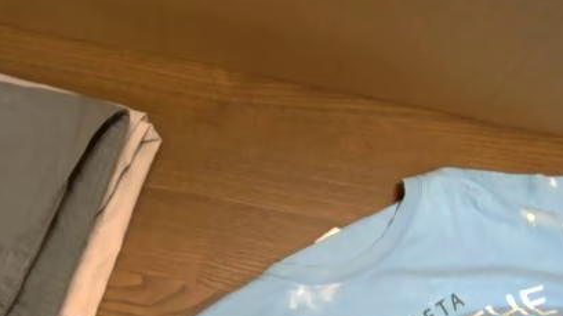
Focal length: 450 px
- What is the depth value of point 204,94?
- 51.0 centimetres
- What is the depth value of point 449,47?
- 44.2 centimetres
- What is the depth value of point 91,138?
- 37.6 centimetres
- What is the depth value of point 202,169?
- 46.0 centimetres
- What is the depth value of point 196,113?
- 49.5 centimetres
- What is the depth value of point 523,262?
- 44.1 centimetres
